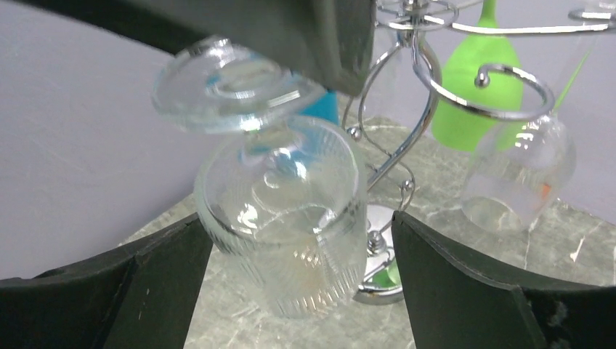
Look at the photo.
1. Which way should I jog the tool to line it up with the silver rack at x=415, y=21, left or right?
right
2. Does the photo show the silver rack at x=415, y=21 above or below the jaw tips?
above
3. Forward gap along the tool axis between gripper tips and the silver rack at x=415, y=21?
approx. 126 mm
